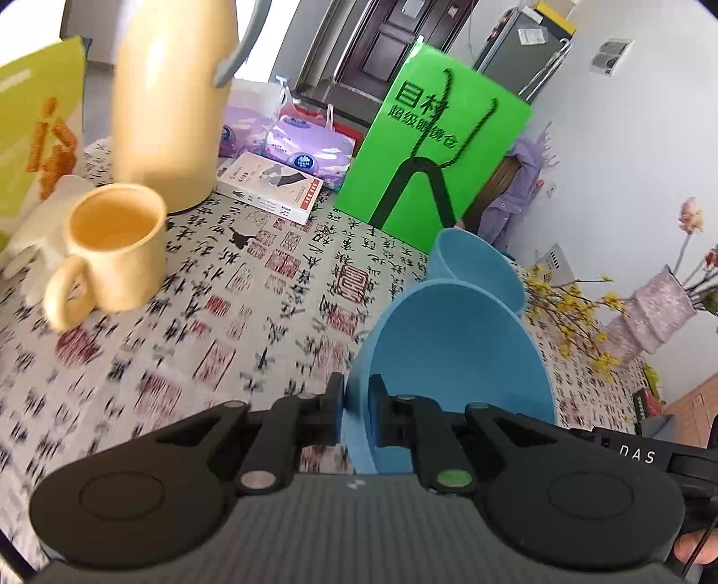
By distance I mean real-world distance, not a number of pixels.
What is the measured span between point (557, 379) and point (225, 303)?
49.1 cm

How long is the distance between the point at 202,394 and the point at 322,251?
0.236 meters

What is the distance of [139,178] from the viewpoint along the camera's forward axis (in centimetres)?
29.7

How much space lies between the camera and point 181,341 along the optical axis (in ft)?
0.880

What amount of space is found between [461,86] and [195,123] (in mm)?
315

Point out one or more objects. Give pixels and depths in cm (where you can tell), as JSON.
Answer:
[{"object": "yellow mug", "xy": [116, 251], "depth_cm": 20.6}, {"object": "tall cream jug", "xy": [165, 99], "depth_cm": 24.6}, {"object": "white box", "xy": [269, 188], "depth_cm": 42.2}, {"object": "vase", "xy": [659, 310]}, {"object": "blue bowl", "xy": [457, 350], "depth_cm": 21.9}, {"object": "calligraphy tablecloth", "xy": [251, 314], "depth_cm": 31.8}]

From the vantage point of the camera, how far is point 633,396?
0.552 m

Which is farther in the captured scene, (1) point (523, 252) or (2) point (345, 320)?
(1) point (523, 252)

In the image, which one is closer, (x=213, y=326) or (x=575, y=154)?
(x=213, y=326)

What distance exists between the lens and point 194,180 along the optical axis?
0.341 metres

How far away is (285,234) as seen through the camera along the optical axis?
41.1cm

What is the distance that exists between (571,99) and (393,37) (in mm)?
2945

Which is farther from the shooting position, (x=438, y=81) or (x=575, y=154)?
(x=575, y=154)

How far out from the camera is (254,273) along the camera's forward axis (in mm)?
352

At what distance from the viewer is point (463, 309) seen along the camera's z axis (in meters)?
0.210

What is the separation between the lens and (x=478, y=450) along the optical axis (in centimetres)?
8.0

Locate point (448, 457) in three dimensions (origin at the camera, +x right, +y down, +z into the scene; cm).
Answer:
(2.0, 3.5, 6.6)

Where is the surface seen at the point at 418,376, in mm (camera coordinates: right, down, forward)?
(40, 50, 213)
